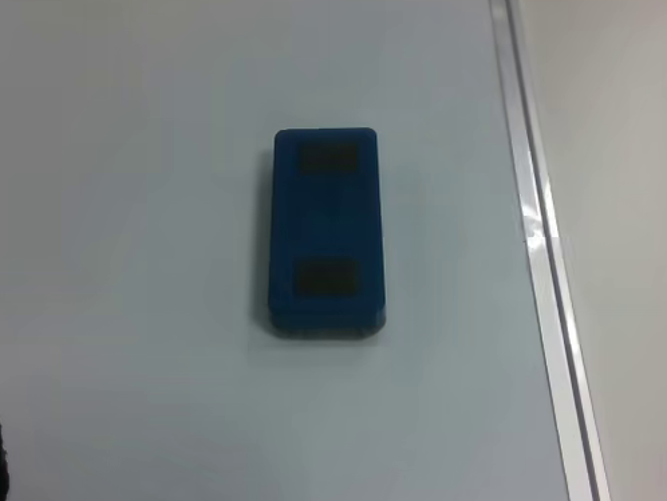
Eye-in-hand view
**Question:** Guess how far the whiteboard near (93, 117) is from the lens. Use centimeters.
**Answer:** 47.2 cm

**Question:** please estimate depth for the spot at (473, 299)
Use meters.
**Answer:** 0.403 m

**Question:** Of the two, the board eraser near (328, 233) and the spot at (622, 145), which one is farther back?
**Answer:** the spot at (622, 145)

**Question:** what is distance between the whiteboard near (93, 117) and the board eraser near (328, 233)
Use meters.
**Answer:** 0.179 m

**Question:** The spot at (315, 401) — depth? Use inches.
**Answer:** 14.7 in

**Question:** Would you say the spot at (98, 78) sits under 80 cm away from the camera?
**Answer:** yep

